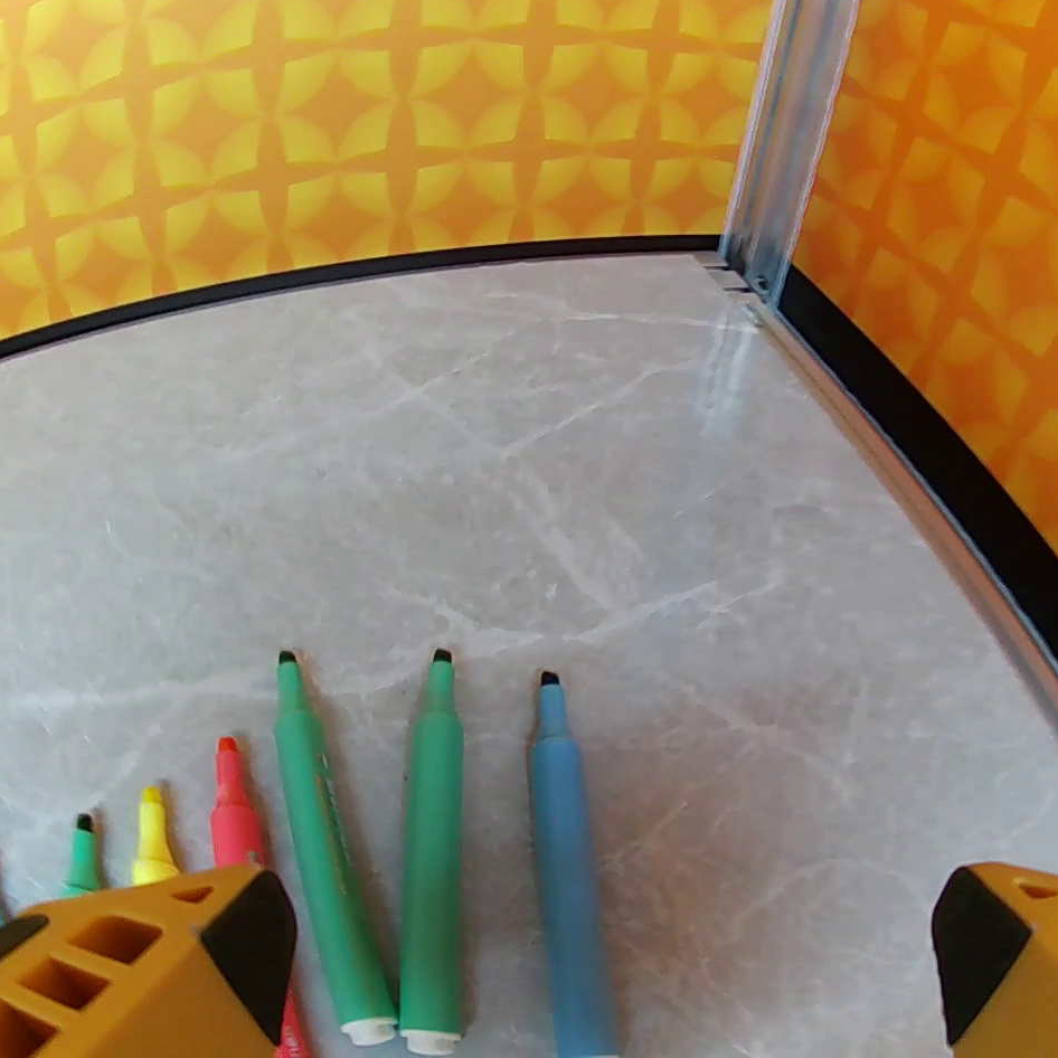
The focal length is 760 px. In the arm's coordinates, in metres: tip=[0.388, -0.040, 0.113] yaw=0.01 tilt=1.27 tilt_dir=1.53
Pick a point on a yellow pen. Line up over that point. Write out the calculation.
Yellow pen: at (149, 837)
Where the gripper would land: (554, 1003)
Offset right in the picture ≈ -0.116 m
Offset up in the picture ≈ 0.029 m
Picture right, in the arm's axes = (cos(yaw), sin(yaw)) = (cos(0.01), sin(0.01)) = (1.000, 0.010)
Picture up, in the arm's axes = (-sin(yaw), cos(yaw)) = (-0.010, 1.000)
Move = offset right × picture right + offset up × picture up = -0.116 × (1.000, 0.010) + 0.029 × (-0.010, 1.000) = (-0.116, 0.028) m
Target = tip + move = (0.388, -0.040) + (-0.116, 0.028) = (0.272, -0.012) m
Length of the move = √((-0.116)² + 0.028²) = 0.119 m
Lined up already (within 0.02 m)? 0.119 ≥ 0.02, so no
